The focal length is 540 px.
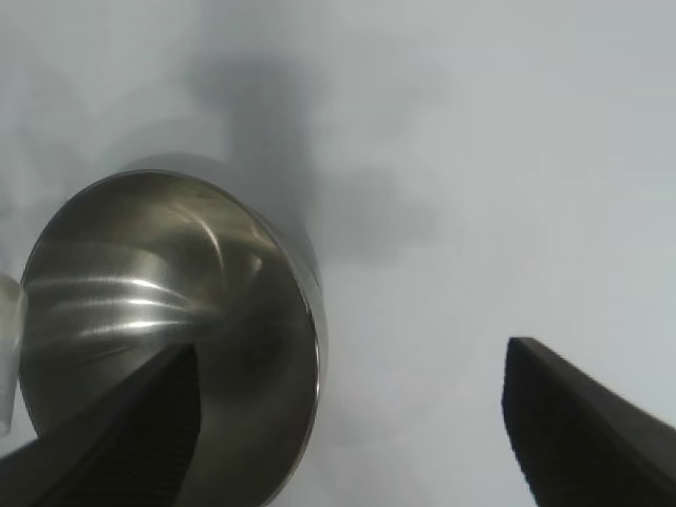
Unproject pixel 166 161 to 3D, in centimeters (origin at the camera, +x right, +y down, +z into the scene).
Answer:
(-13.0, -6.0, 40.4)

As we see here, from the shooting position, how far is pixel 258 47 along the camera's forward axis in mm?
385

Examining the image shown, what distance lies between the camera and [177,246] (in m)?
0.384

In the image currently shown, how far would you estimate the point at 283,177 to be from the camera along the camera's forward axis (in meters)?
0.376

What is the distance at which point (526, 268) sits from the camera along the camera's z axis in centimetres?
32.8

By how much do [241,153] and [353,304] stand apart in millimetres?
134

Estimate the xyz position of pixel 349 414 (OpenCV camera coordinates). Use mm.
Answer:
(5, 115, 358)

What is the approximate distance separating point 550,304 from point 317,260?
0.150 m

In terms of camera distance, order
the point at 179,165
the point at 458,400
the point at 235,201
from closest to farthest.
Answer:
the point at 235,201 → the point at 458,400 → the point at 179,165

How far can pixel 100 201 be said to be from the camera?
1.055 ft

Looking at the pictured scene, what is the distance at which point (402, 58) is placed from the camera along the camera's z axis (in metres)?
0.354

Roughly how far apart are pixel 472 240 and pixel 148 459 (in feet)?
0.892

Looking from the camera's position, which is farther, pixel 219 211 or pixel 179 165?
pixel 179 165

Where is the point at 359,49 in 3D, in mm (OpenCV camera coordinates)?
(12, -128, 363)

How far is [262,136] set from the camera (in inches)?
15.03

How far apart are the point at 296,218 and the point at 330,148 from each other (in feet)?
0.174

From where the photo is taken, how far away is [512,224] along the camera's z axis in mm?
331

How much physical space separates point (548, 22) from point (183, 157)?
0.856ft

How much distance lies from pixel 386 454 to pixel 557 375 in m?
0.276

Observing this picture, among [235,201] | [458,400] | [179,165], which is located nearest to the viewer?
[235,201]

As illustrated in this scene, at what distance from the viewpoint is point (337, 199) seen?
364 millimetres

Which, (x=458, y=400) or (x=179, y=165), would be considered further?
(x=179, y=165)

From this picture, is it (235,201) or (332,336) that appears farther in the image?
(332,336)
